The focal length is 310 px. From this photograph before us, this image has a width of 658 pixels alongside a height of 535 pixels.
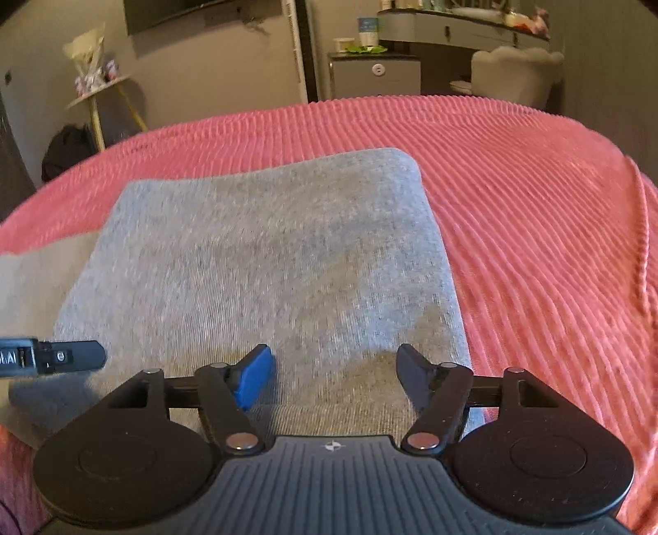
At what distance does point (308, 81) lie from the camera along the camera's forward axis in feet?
4.393

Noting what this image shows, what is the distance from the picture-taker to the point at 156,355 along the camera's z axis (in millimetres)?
145

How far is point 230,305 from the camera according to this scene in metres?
0.162

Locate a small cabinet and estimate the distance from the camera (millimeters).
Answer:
(370,73), 1192 millimeters

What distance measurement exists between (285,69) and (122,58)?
1084mm

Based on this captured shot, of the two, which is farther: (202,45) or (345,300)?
(202,45)

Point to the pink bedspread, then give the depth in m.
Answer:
(535, 206), 0.263 m

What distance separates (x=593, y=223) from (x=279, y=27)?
1802 millimetres

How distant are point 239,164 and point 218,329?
26.9 centimetres

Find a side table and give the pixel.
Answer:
[99,91]

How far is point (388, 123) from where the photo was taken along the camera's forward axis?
419mm

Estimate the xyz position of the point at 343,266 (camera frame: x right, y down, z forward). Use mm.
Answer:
(6, -7, 165)

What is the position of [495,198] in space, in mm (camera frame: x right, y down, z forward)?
(163, -82, 271)

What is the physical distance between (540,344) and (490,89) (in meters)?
1.408

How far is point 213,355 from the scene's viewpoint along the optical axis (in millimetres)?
144

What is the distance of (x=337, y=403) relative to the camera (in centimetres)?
12.5

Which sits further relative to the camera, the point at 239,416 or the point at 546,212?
the point at 546,212

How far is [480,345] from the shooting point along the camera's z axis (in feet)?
0.554

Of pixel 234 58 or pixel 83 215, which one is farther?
pixel 234 58

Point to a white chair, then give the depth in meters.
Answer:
(514, 70), 0.933 meters

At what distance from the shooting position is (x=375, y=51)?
3.988 feet
